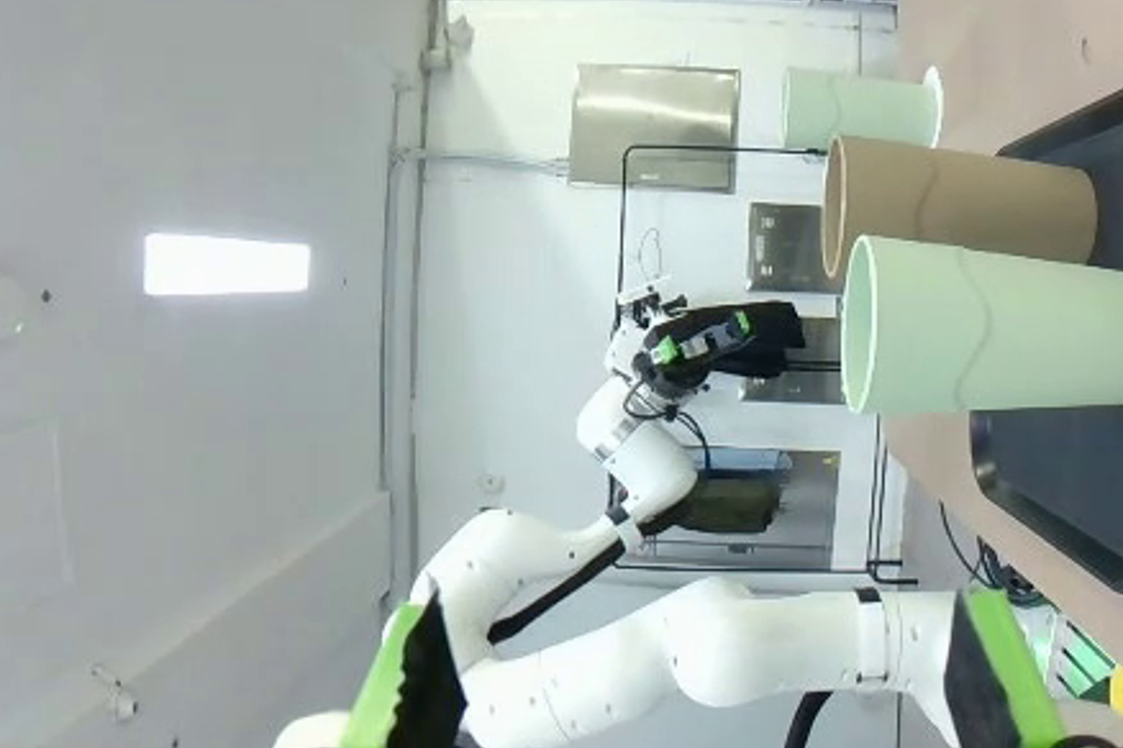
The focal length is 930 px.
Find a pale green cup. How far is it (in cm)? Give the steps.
Pixel: (952, 329)
Edge pixels: (1001, 409), (1018, 256)
Apparent size = √((1018 − 1001)² + (409 − 256)²) = 154 px
Physical size ≈ 7.3 cm
Distance from the camera = focal length × physical size ÷ apparent size = 930 × 7.3 ÷ 154 = 44.1 cm
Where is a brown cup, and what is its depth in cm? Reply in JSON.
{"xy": [901, 190], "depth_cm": 50.3}
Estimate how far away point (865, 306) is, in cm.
47.3
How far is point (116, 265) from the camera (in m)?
2.163
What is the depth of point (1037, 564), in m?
0.587
